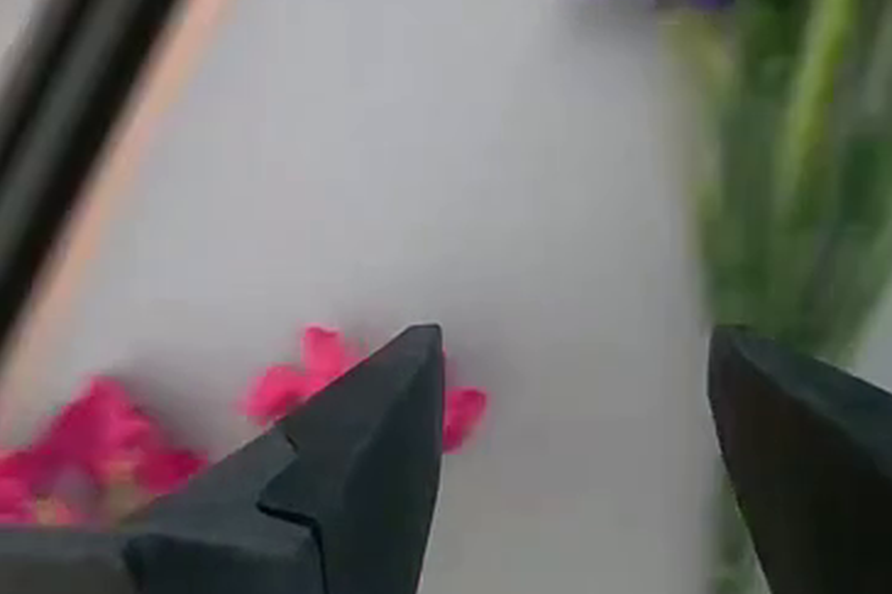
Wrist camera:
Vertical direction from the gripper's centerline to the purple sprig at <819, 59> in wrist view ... Up
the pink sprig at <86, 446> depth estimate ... 7 inches
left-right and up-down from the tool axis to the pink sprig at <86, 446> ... 4 inches left / 2 inches down
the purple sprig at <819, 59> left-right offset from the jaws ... 2 inches right
